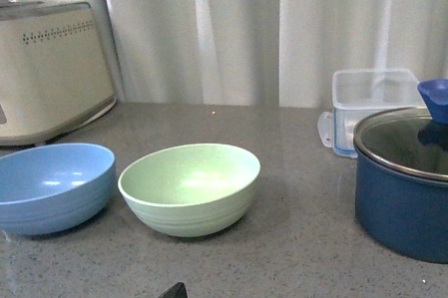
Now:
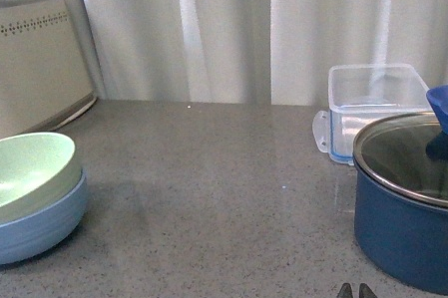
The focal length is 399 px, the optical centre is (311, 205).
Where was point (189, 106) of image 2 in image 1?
[202, 107]
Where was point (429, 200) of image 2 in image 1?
[419, 174]
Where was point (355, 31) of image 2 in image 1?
[358, 38]
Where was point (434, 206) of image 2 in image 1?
[423, 179]
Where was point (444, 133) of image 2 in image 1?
[434, 120]
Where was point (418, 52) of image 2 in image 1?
[416, 57]
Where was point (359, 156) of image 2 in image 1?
[359, 141]
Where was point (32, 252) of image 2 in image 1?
[69, 225]
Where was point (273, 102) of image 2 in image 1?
[281, 104]
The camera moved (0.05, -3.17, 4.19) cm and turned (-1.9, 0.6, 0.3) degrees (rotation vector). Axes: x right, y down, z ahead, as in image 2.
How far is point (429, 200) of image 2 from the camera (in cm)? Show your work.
Match in image 1: (419, 174)
Lens distortion: small
Without the rotation = (419, 174) rotated by (1.9, -0.6, -0.3) degrees = (415, 160)
Disparity in y = 160 - 200 = -40 px
Pixels from centre = 160 - 205 = -45 px
Depth = (focal length · move down - pixels from centre · move ahead) / disparity = (399 · (-3.17) - (-45) · 4.19) / (-40) = (-1264.83 - (-188.55)) / (-40) = -1076.28 / (-40) = 26.9 cm
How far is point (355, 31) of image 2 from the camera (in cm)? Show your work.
Match in image 1: (358, 38)
Lens distortion: small
Without the rotation = (358, 38) rotated by (1.9, -0.6, -0.3) degrees = (354, 22)
Disparity in y = 22 - 31 = -9 px, too small to triangulate
Estimated depth ≈ 63.5 cm
